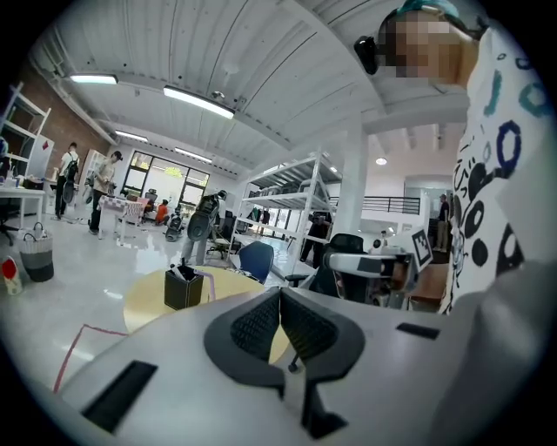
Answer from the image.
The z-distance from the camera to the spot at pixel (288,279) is 1.15 m.
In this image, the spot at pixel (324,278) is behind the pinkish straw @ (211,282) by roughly 0.98 m.
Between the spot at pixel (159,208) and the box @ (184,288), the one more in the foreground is the box @ (184,288).
